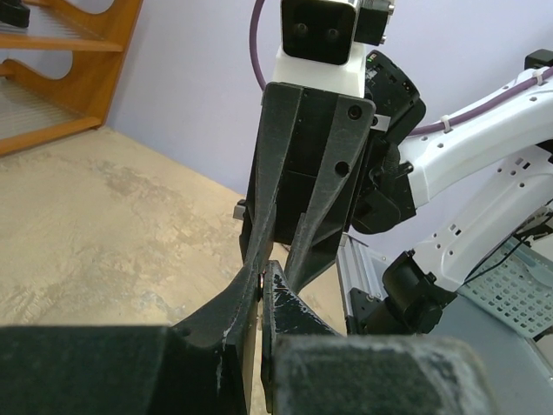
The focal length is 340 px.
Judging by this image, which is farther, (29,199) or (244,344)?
(29,199)

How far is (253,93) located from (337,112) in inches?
18.94

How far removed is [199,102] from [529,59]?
1.683 ft

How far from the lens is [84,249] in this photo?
15.48 inches

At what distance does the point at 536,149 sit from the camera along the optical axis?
1.205 feet

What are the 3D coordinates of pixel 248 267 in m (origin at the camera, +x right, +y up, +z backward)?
(-0.011, -0.024, -0.135)

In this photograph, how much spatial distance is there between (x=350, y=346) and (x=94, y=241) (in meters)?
0.440

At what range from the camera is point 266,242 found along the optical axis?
6.97 inches

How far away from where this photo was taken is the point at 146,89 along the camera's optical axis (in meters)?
0.646

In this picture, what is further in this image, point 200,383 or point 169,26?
point 169,26

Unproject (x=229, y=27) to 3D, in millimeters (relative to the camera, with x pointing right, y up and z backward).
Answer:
(-82, 314, -589)

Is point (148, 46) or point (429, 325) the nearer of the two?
point (429, 325)

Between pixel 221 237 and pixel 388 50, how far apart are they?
0.432m

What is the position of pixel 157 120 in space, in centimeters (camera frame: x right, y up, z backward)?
(-23.5, 17.2, -67.1)

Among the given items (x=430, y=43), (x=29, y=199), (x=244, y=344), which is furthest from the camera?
(x=430, y=43)

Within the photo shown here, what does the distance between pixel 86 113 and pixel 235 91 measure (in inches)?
10.54

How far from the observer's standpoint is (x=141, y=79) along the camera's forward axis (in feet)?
2.094

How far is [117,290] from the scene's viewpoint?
0.371 m

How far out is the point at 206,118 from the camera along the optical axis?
663 millimetres

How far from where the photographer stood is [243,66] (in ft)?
2.022

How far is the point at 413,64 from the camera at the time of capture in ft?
1.946

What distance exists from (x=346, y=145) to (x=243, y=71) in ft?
1.628

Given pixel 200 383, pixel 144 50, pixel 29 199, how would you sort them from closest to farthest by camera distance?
pixel 200 383 < pixel 29 199 < pixel 144 50
